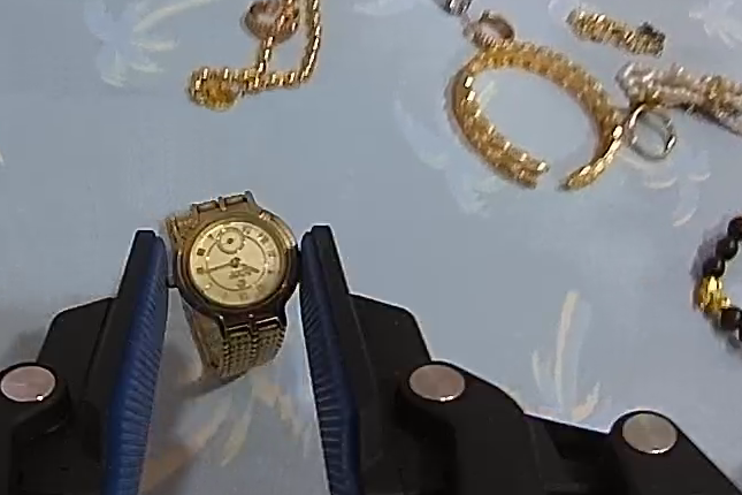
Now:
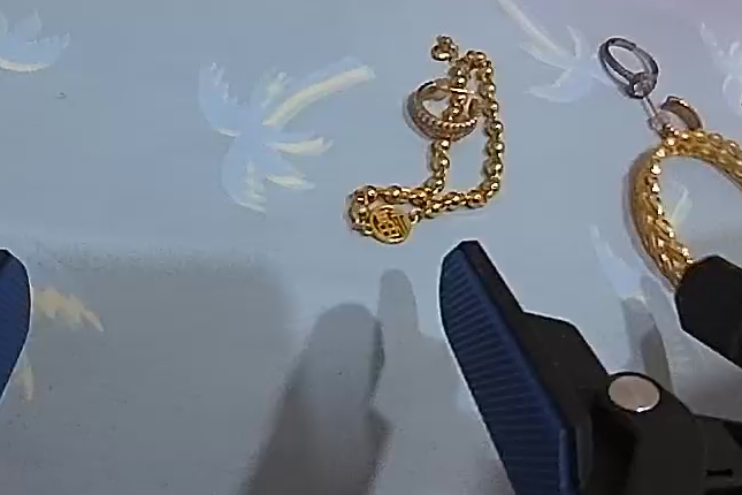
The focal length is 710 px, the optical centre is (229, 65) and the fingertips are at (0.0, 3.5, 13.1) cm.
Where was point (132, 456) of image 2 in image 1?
[18, 242]
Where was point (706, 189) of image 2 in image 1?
[516, 82]
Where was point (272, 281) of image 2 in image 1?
[128, 129]
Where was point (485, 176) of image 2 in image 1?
[302, 65]
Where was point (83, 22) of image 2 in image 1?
out of view
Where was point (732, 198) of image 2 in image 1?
[547, 91]
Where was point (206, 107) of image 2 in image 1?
[89, 21]
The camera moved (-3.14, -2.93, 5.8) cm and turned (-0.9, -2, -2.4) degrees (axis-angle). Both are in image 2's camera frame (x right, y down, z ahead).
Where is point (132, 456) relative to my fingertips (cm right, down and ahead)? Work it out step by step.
Same point in image 1: (18, 242)
Lens distortion: too large to triangulate
Depth ≈ 11.2 cm
Right of the camera ≈ -1.7 cm
Down from the camera ≈ 7.0 cm
From the fingertips = (right, down, depth) - fingertips = (-1.7, 7.0, 11.2) - (0.0, 3.5, 13.1) = (-1.7, 3.5, -1.9) cm
Between the fingers? no
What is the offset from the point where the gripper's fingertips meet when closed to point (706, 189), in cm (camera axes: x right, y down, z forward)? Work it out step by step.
Same point in image 1: (516, 82)
Lens distortion: too large to triangulate
Depth ≈ 16.9 cm
Right of the camera ≈ 13.8 cm
Down from the camera ≈ 3.6 cm
From the fingertips = (right, down, depth) - fingertips = (13.8, 3.6, 16.9) - (0.0, 3.5, 13.1) = (13.8, 0.1, 3.8) cm
Between the fingers? no
